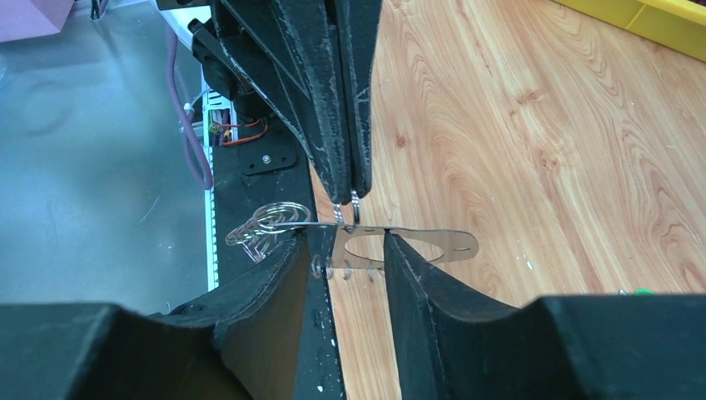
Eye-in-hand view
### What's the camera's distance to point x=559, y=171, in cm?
40.3 centimetres

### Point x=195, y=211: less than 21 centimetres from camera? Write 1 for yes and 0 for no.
0

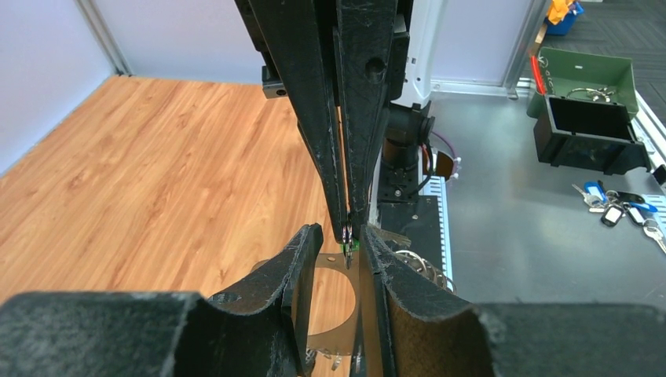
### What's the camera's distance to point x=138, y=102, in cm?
80.0 centimetres

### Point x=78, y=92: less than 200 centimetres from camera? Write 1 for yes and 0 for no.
1

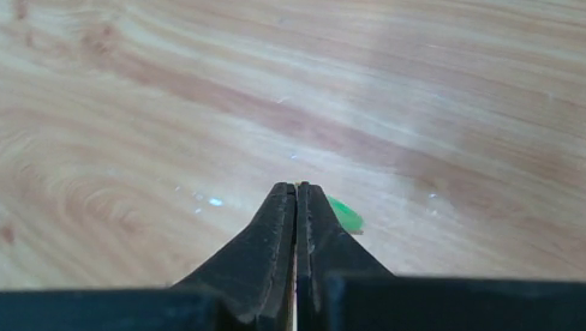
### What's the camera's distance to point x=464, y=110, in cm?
20.5 centimetres

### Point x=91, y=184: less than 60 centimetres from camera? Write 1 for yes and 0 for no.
1

